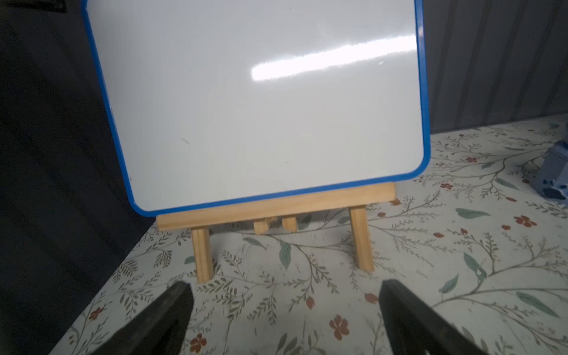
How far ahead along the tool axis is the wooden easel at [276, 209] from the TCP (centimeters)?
8.9 centimeters
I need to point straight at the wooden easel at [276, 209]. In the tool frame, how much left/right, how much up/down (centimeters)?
left: 0.6 centimeters, down: 2.1 centimeters
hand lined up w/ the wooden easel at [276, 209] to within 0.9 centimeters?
no
